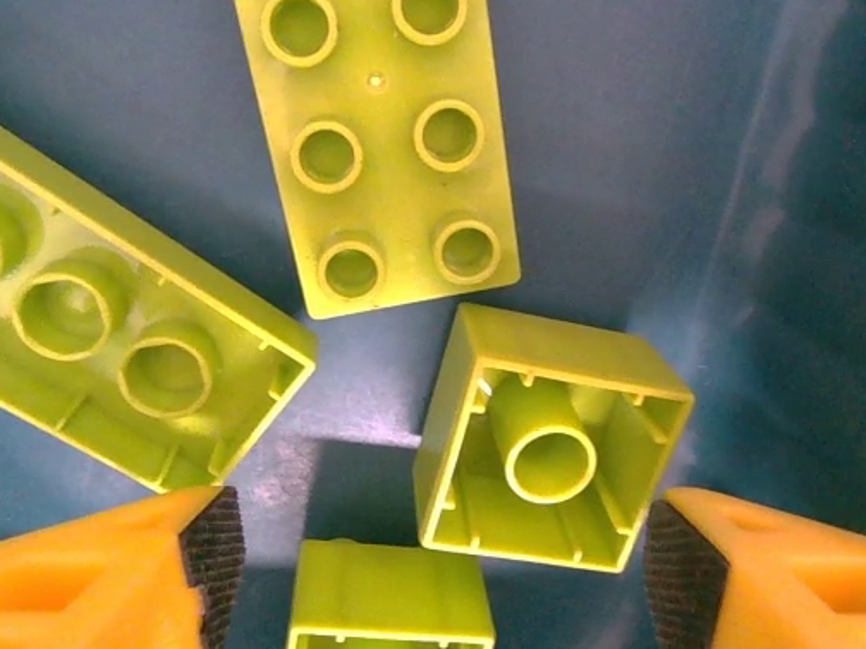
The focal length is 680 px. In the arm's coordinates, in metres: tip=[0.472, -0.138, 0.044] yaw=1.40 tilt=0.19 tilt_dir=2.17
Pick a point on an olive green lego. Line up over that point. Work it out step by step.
Olive green lego: pixel (43, 299)
Spot straight below the gripper: (438, 490)
Gap right in the image ≈ -0.054 m
Gap up in the image ≈ 0.030 m
Image right, in the arm's axes = (cos(yaw), sin(yaw)) = (cos(1.40), sin(1.40)) = (0.170, 0.985)
Image up, in the arm's axes = (-sin(yaw), cos(yaw)) = (-0.985, 0.170)
Move = gap right * image right + gap up * image up = -0.054 * (0.170, 0.985) + 0.030 * (-0.985, 0.170) = (-0.039, -0.048) m
Goal = tip + move = (0.472, -0.138) + (-0.039, -0.048) = (0.433, -0.186) m
Distance to move = sqrt((-0.039)^2 + (-0.048)^2) = 0.062 m
Lined up already (within 0.02 m)? 0.062 >= 0.02, so no
